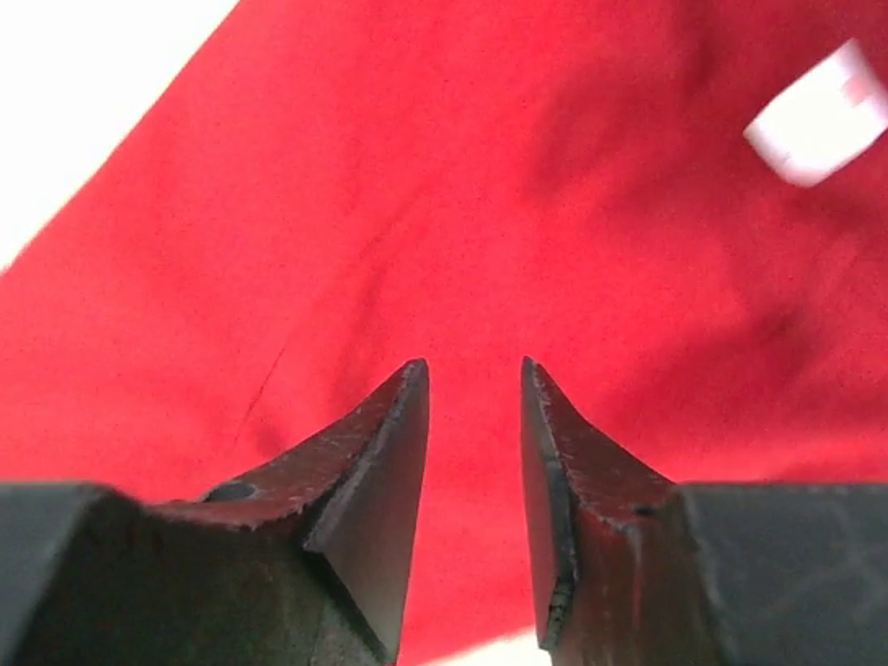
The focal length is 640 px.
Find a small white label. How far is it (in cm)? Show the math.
Pixel: (825, 121)
Endpoints: (795, 82), (853, 157)
Span in the image = sqrt((853 - 795)**2 + (157 - 82)**2) = 95 px
Real span ~ 2.7 cm
Distance from the camera = focal length * real span / span in the image = 640 * 2.7 / 95 = 18.2 cm
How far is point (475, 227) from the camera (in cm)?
19.9
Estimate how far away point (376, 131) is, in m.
0.19
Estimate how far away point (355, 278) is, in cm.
21.2
